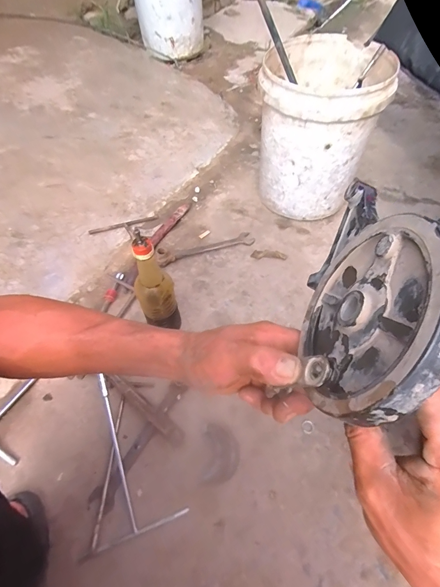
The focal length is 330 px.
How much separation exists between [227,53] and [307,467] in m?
1.74

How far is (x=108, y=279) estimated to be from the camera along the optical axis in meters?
0.82

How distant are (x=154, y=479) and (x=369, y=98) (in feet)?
2.83

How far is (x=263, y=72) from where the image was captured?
73.4 centimetres

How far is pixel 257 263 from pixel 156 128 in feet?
1.99

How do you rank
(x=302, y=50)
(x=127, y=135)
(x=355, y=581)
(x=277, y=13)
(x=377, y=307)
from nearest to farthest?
(x=377, y=307)
(x=355, y=581)
(x=302, y=50)
(x=127, y=135)
(x=277, y=13)

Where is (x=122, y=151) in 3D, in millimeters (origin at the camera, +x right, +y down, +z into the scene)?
(-307, -446, 1018)

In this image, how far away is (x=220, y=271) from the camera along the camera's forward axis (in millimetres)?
873

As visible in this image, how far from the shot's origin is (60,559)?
0.54 meters

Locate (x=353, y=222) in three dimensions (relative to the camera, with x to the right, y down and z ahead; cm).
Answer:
(10.4, -5.5, 25.3)

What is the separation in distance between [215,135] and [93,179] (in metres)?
0.48

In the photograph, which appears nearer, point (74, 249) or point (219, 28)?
point (74, 249)

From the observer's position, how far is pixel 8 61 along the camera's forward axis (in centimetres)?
113.8

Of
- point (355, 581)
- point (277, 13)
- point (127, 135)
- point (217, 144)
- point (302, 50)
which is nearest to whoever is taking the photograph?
point (355, 581)

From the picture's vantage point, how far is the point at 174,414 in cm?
64.6

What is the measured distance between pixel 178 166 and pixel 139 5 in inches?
31.36

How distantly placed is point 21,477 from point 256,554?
443 millimetres

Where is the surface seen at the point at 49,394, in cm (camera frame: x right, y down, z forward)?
(-35.9, 21.4, 68.7)

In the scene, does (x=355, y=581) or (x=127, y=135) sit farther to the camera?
(x=127, y=135)

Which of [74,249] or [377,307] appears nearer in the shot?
[377,307]

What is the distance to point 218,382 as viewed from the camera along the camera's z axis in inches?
9.90

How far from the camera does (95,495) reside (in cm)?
58.8

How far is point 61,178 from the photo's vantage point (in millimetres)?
927
